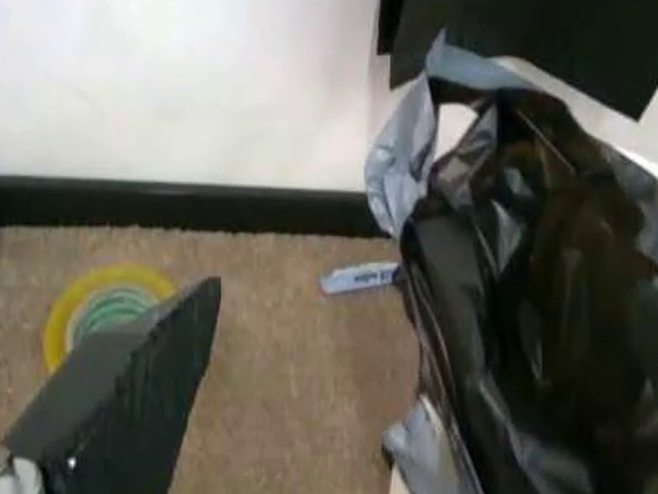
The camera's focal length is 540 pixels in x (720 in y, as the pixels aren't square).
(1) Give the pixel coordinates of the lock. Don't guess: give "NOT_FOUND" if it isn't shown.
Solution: NOT_FOUND
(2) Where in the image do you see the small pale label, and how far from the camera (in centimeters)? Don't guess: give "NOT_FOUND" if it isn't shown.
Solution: (357, 277), 66 cm
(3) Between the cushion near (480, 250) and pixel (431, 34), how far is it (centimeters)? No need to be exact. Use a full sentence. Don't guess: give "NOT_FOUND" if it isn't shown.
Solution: NOT_FOUND
